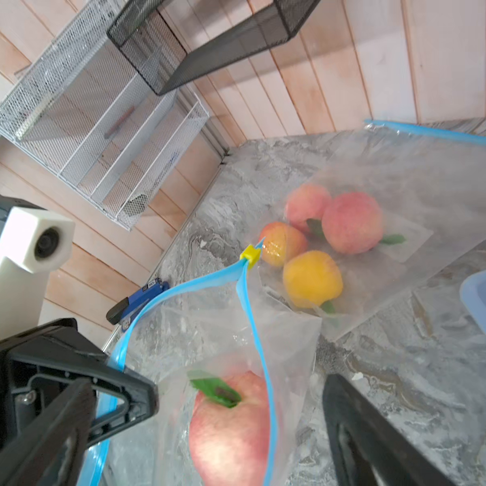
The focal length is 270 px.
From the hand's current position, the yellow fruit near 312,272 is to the right.
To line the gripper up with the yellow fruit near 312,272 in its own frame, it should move 136 millimetres right and 101 millimetres down.
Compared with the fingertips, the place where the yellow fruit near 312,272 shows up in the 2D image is higher.
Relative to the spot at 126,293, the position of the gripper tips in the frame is lower.
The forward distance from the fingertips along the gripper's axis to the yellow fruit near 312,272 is 231 millimetres.
